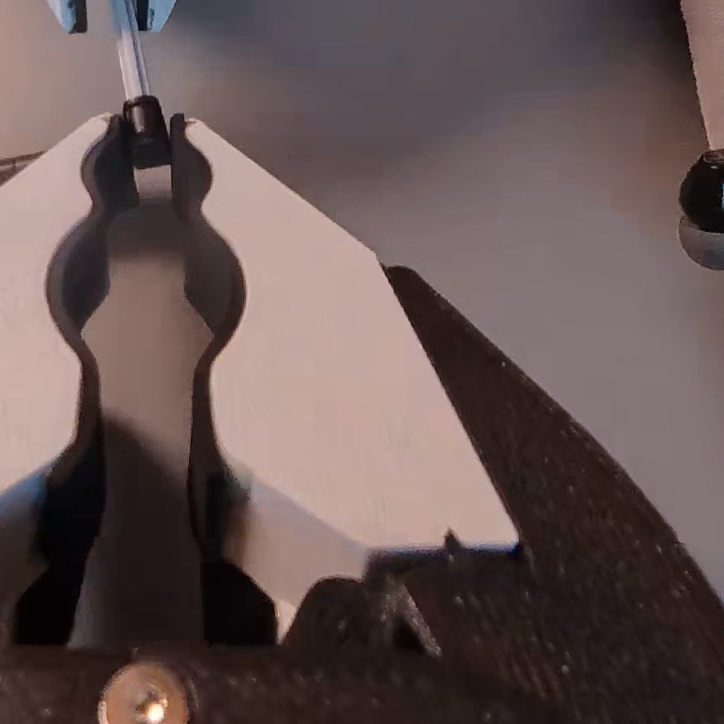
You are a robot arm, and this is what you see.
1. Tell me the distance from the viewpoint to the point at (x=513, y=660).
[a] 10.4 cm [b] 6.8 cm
[b]
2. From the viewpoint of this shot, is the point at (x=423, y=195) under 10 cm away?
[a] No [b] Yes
[a]
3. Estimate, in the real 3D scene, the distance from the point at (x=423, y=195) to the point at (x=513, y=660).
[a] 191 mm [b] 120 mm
[b]
